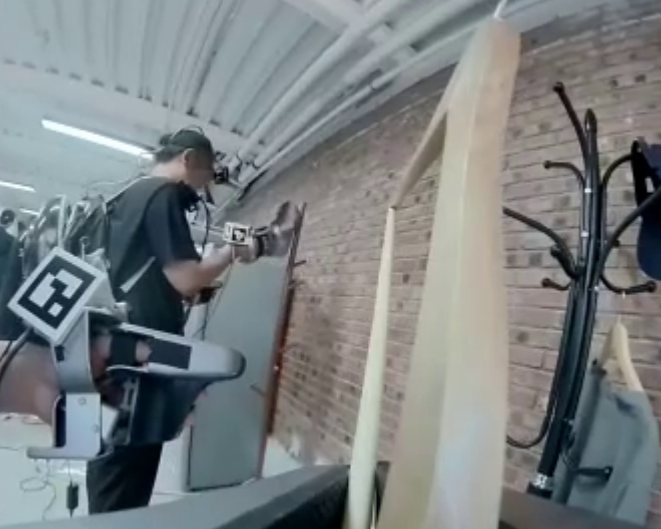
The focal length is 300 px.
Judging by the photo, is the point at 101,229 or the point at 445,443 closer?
the point at 445,443

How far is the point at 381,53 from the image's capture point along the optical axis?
137.9cm

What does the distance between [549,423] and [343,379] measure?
1073 millimetres

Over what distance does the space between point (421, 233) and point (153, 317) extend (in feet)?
3.32

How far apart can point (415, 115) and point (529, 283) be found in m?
1.08

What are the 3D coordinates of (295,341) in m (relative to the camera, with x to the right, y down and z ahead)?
(-0.228, 0.484, 1.877)

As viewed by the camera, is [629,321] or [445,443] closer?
[445,443]

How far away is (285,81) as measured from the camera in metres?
2.23

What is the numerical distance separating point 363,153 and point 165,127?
2.17m

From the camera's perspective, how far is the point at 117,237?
0.72m

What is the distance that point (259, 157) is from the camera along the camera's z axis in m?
2.69

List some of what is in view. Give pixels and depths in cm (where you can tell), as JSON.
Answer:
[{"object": "hanger", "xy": [461, 329]}, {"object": "grey garment", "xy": [617, 439], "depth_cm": 27.3}]

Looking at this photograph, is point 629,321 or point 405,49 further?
point 405,49

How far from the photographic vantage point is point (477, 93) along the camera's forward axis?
0.332 feet

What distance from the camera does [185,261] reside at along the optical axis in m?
0.79

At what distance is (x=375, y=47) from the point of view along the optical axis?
4.575 ft

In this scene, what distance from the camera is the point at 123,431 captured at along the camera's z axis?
21.1cm

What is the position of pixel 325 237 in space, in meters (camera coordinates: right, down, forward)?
(-0.032, -0.167, 1.882)
